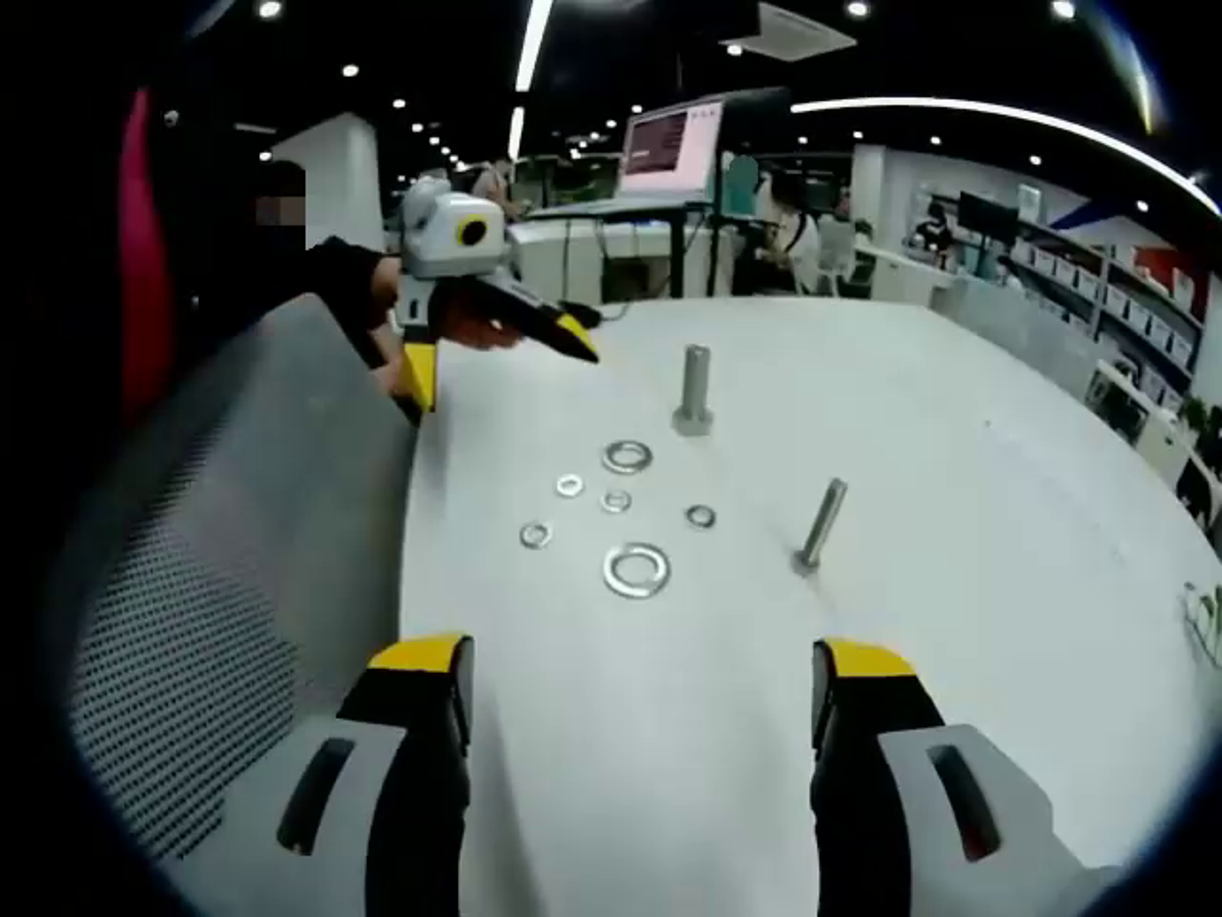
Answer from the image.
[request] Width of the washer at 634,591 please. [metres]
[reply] 0.035 m.
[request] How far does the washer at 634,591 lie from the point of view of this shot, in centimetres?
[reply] 20.1 cm.
